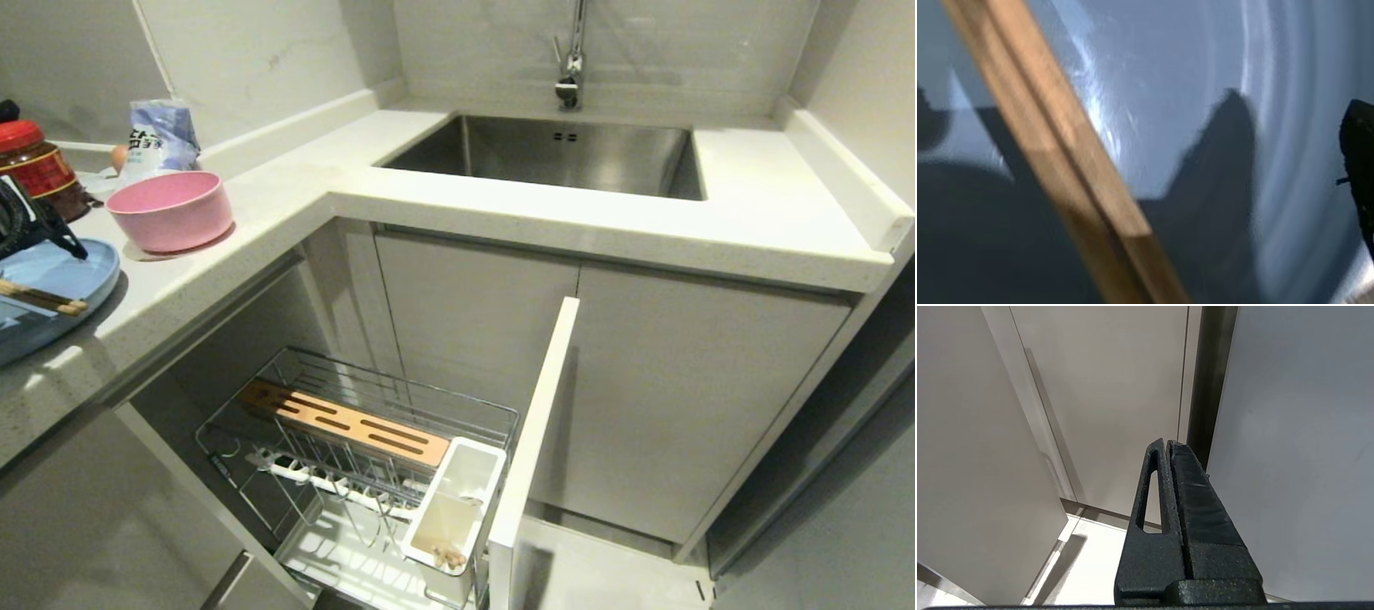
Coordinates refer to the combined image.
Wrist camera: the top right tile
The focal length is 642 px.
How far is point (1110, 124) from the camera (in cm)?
16.4
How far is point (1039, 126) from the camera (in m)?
0.140
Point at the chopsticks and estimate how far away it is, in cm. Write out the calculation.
Pixel: (1043, 128)
Edges: (1027, 163), (1093, 127)
Size in pixels = √((1093 − 1027)² + (163 − 127)²) = 75 px
Actual size ≈ 1.6 cm
Distance = focal length × actual size / size in pixels = 642 × 1.6 / 75 = 13.7 cm
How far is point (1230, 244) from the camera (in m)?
0.158
